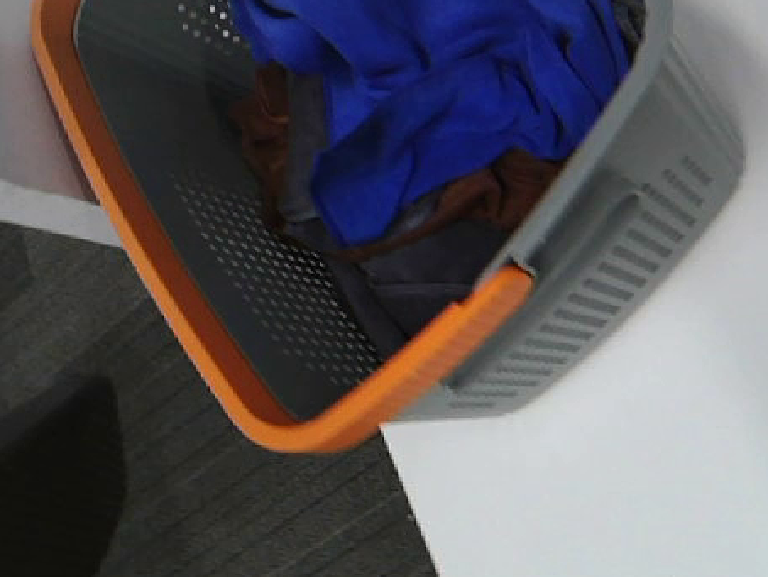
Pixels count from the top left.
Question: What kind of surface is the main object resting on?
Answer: A plain white tabletop

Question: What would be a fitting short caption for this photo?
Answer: Laundry basket with crumpled fabrics

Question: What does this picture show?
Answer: A grey plastic basket with an orange rim holds crumpled blue, brown and dark grey fabrics on a white surface above a dark striped floor.

Question: Need the left-right offset of the point @ column 427, row 31 wrt the fingertips.
Answer: Left 11 millimeters

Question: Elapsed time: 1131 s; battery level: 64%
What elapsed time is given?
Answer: 1131 s

Question: From this vantage point, how far off is the grey perforated plastic basket @ column 628, row 285?
Answer: 433 millimeters

